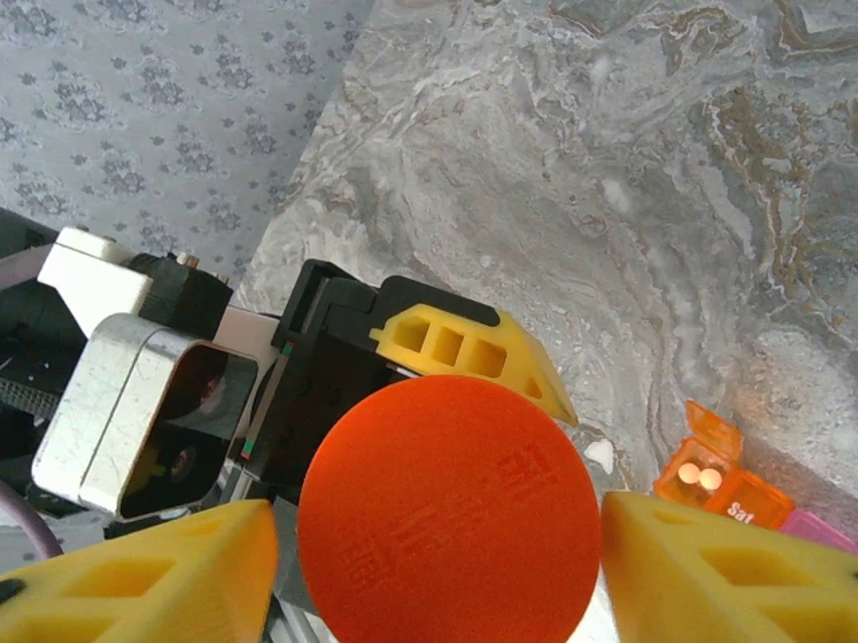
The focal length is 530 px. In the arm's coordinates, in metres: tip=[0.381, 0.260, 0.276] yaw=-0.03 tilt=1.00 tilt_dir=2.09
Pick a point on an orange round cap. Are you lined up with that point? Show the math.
Orange round cap: at (448, 509)
Going straight down, the gripper lands at: (436, 520)
Gap right in the picture ~ 0.010 m
Gap up in the picture ~ 0.001 m
Picture right, in the arm's axes = (cos(yaw), sin(yaw)) = (cos(-0.03), sin(-0.03)) = (1.000, -0.030)
Picture up, in the arm's axes = (-sin(yaw), cos(yaw)) = (0.030, 1.000)
Move = gap right * picture right + gap up * picture up = 0.010 * (1.000, -0.030) + 0.001 * (0.030, 1.000) = (0.010, 0.001) m
New position = tip + move = (0.381, 0.260) + (0.010, 0.001) = (0.391, 0.261) m
Length of the move = sqrt(0.010**2 + 0.001**2) = 0.010 m
Lined up (within 0.02 m)? 0.010 < 0.02, so yes
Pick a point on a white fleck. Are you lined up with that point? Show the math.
White fleck: at (614, 194)
Going straight down, the gripper lands at: (436, 520)
Gap right in the picture ~ -0.034 m, after correcting for the viewing angle (in raw pixels, the point is right of the landing spot)
Gap up in the picture ~ 0.216 m
Picture right, in the arm's axes = (cos(yaw), sin(yaw)) = (cos(-0.03), sin(-0.03)) = (1.000, -0.030)
Picture up, in the arm's axes = (-sin(yaw), cos(yaw)) = (0.030, 1.000)
Move = gap right * picture right + gap up * picture up = -0.034 * (1.000, -0.030) + 0.216 * (0.030, 1.000) = (-0.028, 0.217) m
New position = tip + move = (0.381, 0.260) + (-0.028, 0.217) = (0.353, 0.477) m
Length of the move = sqrt((-0.028)**2 + 0.217**2) = 0.219 m
Lined up (within 0.02 m)? 0.219 >= 0.02, so no
